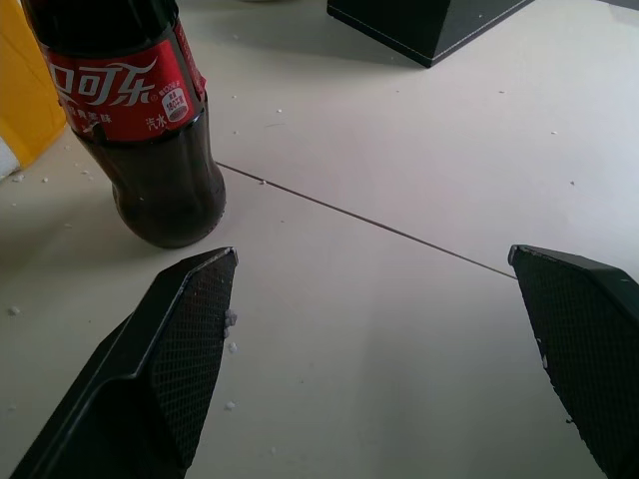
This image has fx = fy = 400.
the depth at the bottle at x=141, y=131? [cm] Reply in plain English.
It's about 15.7 cm away.
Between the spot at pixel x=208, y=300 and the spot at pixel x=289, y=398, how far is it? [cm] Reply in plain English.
Roughly 11.5 cm in a straight line.
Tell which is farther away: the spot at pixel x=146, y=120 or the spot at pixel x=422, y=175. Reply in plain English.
The spot at pixel x=422, y=175.
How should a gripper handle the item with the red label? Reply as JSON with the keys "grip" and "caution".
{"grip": "close the fingers gently around the sides of the body", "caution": "keep it upright and avoid knocking it over"}
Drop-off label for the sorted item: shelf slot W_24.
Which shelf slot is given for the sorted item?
The sorted item should go to shelf slot W_24.
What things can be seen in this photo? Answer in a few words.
Cola bottle, black box-like object, yellow-and-white item, white crumbs, black gripper fingers, pale surface.
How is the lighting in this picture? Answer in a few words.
Dim and uneven, brighter on the right.
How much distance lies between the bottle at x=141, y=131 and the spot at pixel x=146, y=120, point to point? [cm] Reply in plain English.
Around 0.5 cm.
